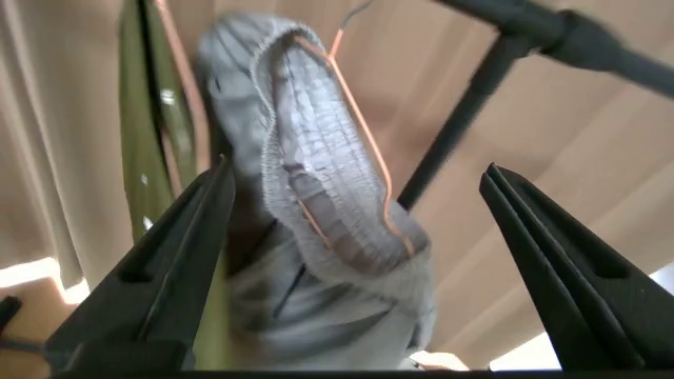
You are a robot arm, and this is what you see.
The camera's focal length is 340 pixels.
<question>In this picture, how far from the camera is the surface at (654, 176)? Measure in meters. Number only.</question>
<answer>0.716</answer>
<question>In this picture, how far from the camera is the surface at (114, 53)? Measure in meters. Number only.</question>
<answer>0.539</answer>
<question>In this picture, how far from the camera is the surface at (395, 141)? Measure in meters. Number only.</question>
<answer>0.685</answer>
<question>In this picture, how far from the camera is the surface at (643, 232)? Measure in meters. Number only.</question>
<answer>0.792</answer>
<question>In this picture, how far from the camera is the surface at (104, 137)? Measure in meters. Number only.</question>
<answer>0.637</answer>
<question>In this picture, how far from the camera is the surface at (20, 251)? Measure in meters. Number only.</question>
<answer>0.896</answer>
